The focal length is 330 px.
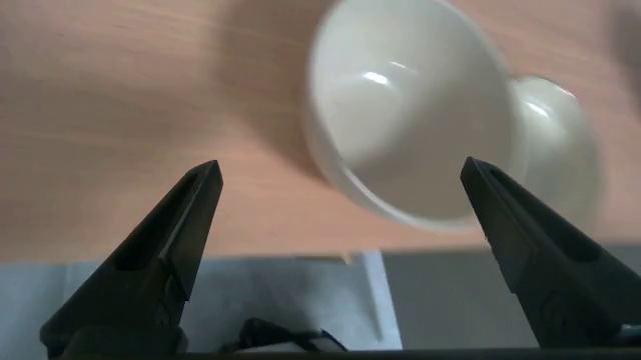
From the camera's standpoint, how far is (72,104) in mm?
157

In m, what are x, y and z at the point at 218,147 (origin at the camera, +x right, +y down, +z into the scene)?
(-0.056, -0.020, 0.183)

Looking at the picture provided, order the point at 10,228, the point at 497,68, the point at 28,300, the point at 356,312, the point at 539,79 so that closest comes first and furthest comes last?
1. the point at 10,228
2. the point at 497,68
3. the point at 539,79
4. the point at 28,300
5. the point at 356,312

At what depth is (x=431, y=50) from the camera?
211mm

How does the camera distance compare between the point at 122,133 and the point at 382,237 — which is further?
the point at 382,237

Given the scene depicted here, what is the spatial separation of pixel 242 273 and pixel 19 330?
474mm

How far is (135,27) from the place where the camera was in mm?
179

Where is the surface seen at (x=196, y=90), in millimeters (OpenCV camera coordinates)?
(-70, -53, 185)

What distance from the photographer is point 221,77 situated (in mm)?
194

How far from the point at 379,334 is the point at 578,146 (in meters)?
0.896

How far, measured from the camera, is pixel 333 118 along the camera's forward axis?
0.217 m

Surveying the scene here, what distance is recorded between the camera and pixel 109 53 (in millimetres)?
170

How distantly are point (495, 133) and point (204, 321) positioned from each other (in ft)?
2.894

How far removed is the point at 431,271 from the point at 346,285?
12.99 inches

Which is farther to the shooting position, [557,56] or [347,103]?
[557,56]

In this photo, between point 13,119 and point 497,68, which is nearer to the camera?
point 13,119

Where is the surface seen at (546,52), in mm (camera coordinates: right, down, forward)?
(266, -154, 377)

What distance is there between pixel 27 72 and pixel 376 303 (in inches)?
42.24

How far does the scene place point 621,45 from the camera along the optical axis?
48.7cm

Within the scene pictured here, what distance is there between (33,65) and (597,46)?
0.618 m

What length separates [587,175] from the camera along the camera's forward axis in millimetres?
342

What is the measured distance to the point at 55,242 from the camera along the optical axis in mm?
141

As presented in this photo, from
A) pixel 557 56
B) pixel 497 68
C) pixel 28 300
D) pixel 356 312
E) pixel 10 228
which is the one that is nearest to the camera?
pixel 10 228
